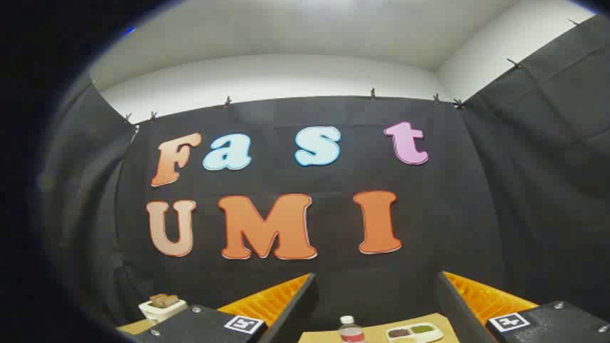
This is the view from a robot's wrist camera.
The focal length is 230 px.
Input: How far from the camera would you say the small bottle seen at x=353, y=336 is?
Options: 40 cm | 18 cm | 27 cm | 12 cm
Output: 40 cm
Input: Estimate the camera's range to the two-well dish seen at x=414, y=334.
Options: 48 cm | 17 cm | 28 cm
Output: 48 cm
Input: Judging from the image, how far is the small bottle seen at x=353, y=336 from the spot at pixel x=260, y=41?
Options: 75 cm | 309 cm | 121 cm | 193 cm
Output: 193 cm
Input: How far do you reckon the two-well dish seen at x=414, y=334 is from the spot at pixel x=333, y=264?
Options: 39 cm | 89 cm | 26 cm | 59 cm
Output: 39 cm
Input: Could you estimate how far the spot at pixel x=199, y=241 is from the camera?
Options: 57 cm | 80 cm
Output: 80 cm
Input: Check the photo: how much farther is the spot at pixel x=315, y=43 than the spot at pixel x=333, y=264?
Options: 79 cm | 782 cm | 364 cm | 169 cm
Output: 79 cm
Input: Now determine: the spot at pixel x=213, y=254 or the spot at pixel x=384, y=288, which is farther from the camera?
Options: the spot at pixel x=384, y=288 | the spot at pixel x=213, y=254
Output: the spot at pixel x=213, y=254
